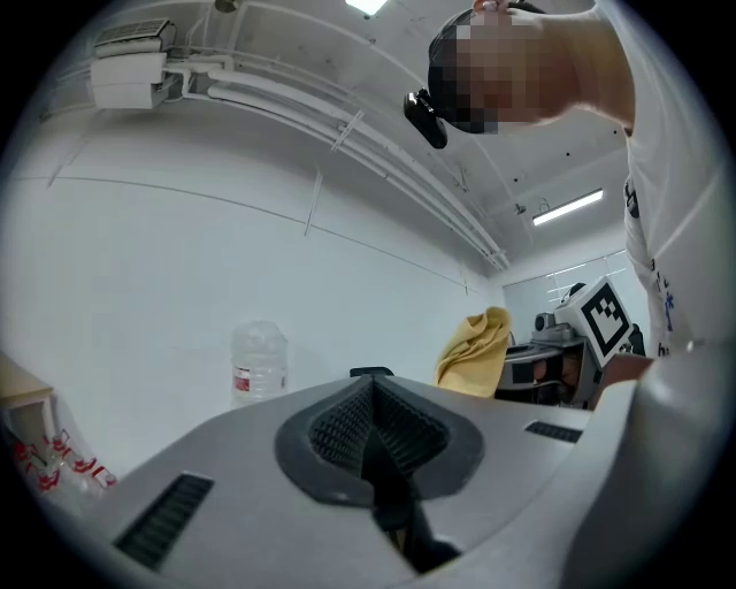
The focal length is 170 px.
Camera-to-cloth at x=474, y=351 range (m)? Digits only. 0.13
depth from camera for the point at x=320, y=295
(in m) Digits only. 1.13
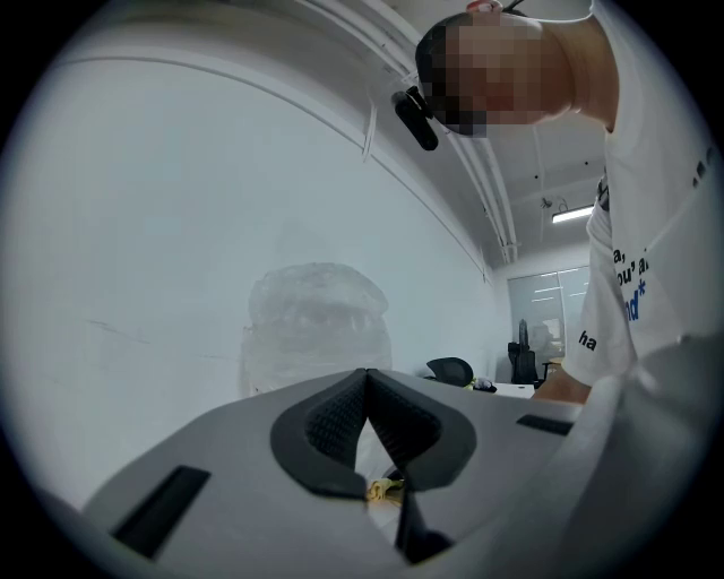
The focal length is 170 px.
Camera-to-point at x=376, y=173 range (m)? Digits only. 0.78
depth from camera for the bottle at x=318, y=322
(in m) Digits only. 0.21
